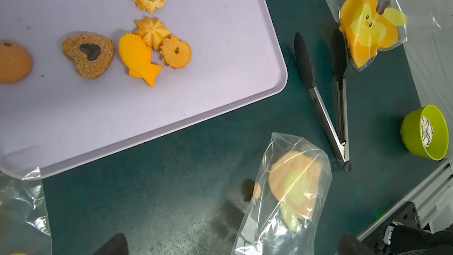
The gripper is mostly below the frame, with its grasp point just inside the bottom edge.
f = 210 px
How far are you from the tray @ (55,120)? Measure from the fingertips. Measure in centimeters.
Approximately 24.3 cm.
